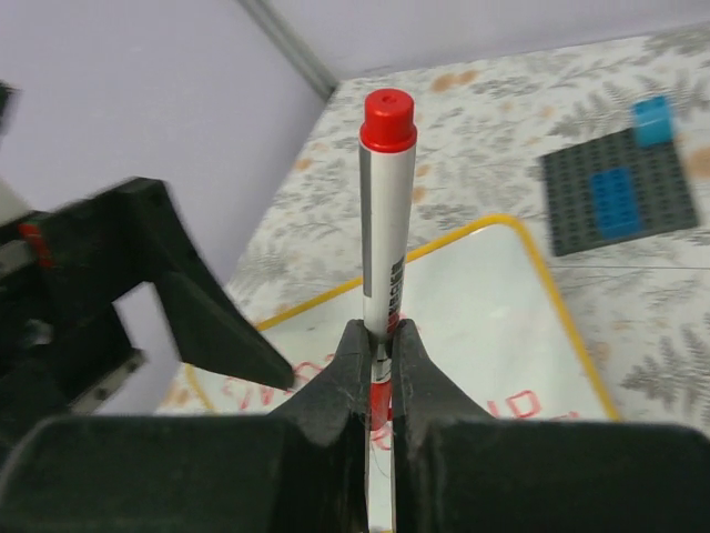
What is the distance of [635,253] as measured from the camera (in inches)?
16.36

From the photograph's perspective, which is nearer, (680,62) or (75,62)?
(680,62)

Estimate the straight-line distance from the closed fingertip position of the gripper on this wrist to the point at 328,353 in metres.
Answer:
0.218

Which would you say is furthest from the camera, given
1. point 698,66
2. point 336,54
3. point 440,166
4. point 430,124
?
point 336,54

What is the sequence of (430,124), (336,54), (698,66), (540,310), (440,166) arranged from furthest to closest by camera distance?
(336,54) → (430,124) → (440,166) → (698,66) → (540,310)

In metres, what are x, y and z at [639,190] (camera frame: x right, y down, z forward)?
(0.264, -0.071, 0.428)

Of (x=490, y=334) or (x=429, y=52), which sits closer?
(x=490, y=334)

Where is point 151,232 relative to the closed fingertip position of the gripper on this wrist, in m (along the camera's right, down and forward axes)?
(-0.102, -0.035, 0.078)

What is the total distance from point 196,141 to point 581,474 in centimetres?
80.1

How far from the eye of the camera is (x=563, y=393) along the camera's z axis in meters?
0.313

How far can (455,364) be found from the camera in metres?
0.331

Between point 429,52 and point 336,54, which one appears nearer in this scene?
point 429,52

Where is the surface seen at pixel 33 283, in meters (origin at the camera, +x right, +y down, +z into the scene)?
(-0.134, 0.007, 0.207)

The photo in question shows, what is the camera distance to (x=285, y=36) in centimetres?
82.1

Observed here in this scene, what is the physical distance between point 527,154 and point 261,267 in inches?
16.21

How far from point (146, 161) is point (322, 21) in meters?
0.351

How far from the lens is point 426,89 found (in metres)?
0.716

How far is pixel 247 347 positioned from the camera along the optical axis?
9.24 inches

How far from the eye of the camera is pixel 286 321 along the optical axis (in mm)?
364

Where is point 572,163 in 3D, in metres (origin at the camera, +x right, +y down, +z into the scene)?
(0.228, -0.107, 0.488)

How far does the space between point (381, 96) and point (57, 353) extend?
20.1 centimetres

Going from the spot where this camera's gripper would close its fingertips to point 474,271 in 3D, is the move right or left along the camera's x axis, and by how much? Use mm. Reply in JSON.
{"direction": "right", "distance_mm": 69}

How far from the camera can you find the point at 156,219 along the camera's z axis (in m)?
0.231

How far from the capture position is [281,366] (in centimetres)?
23.6

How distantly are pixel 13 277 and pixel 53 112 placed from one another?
524mm

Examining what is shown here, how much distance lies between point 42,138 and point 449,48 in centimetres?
55.9

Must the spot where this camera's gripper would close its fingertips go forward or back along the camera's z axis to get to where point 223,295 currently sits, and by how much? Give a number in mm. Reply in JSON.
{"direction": "forward", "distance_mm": 91}
